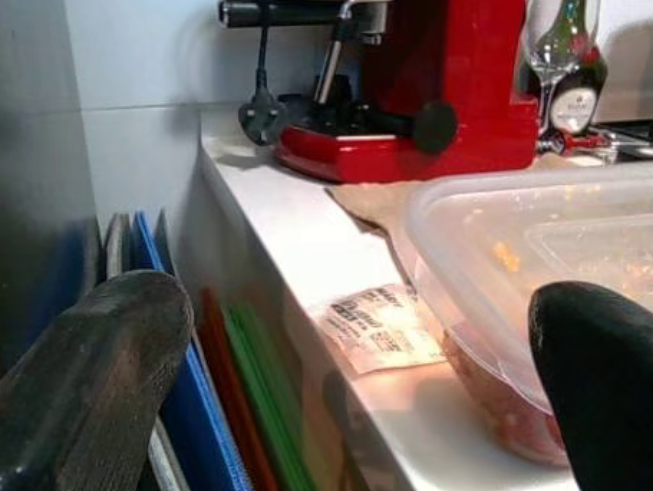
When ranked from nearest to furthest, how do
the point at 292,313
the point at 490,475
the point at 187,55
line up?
the point at 490,475
the point at 292,313
the point at 187,55

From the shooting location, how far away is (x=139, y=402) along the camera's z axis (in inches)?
3.11

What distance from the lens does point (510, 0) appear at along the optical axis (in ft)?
1.787

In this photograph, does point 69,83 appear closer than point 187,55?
Yes

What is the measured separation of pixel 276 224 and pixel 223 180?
14.4 cm

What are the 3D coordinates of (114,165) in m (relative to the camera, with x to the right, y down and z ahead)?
(-0.256, -0.096, 0.697)

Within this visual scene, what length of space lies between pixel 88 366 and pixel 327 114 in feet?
1.927

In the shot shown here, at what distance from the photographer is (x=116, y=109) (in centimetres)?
67.2

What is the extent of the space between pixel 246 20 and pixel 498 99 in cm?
25.7

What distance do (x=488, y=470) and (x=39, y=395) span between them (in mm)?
195

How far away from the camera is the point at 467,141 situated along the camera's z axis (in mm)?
573

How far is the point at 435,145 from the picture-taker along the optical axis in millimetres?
549

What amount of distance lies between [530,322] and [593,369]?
0.073 feet

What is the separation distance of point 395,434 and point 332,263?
0.169 meters

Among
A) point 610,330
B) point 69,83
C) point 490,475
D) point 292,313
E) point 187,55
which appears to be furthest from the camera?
point 187,55

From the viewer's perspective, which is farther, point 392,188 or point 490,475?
point 392,188

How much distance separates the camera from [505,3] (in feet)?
1.785

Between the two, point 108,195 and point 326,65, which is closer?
point 326,65

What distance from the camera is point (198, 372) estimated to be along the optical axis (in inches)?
16.59

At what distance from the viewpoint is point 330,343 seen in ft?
0.964

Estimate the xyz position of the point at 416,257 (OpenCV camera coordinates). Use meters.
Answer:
(0.037, 0.005, 0.241)

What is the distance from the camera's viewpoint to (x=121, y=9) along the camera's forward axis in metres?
0.632

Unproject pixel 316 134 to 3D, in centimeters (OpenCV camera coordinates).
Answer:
(-1.0, -10.7, 56.4)
